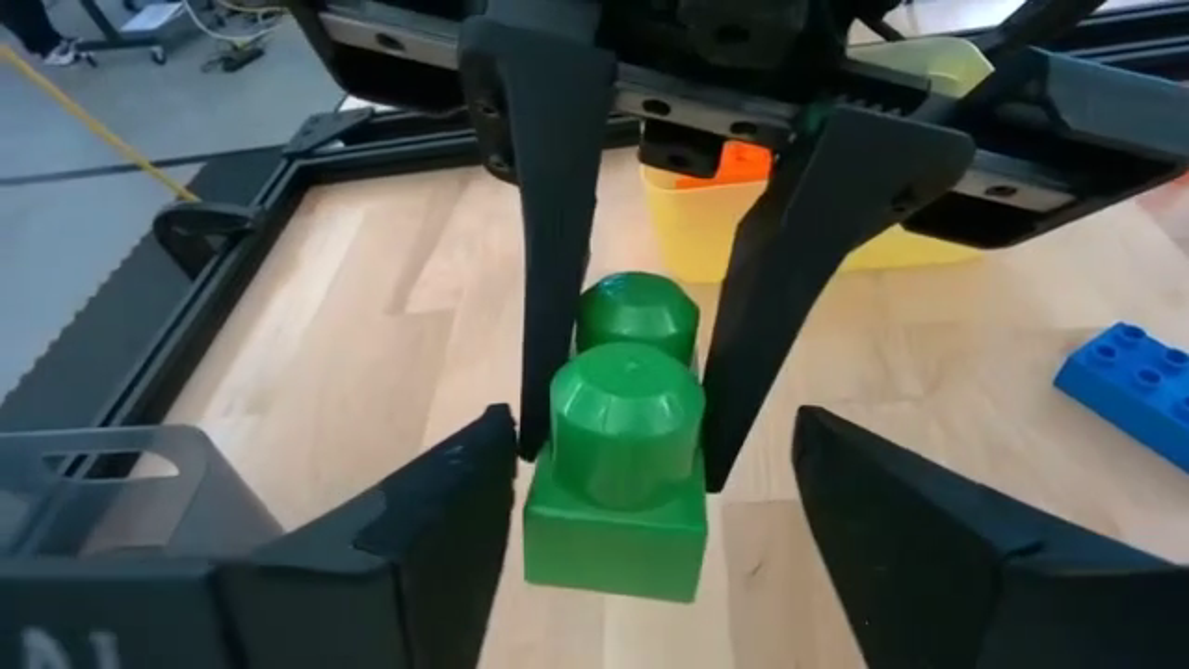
<question>Could you tell me how long the green two-stud block near column 617, row 493 is in the real world?
(A) 0.059 m
(B) 0.028 m</question>
<answer>(A)</answer>
<question>What distance is the blue eight-stud block near column 1124, row 374 from the camera at?
(A) 0.447 m
(B) 0.233 m
(C) 1.642 m
(D) 0.856 m</question>
<answer>(B)</answer>
<question>Give your best guess for how wide the green two-stud block near column 617, row 493 is.
(A) 0.034 m
(B) 0.048 m
(C) 0.023 m</question>
<answer>(C)</answer>
